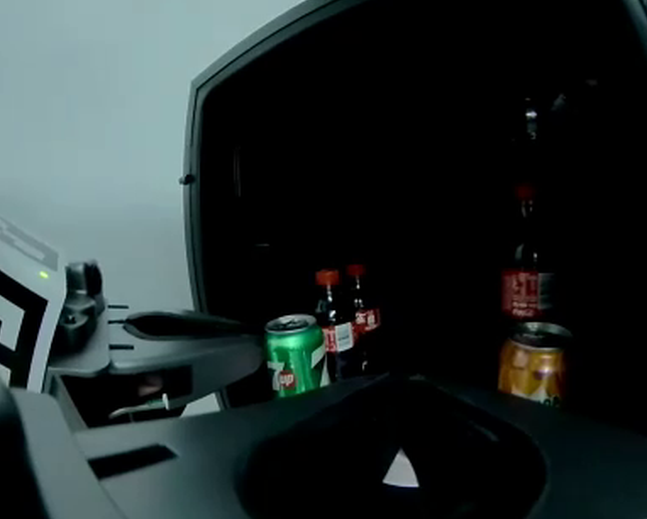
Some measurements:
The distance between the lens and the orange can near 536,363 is 13 centimetres.
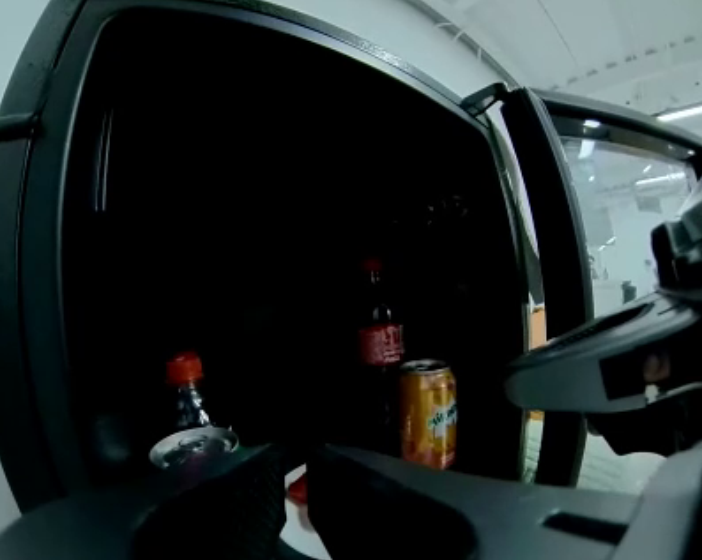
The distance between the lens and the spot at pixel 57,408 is 4 centimetres.
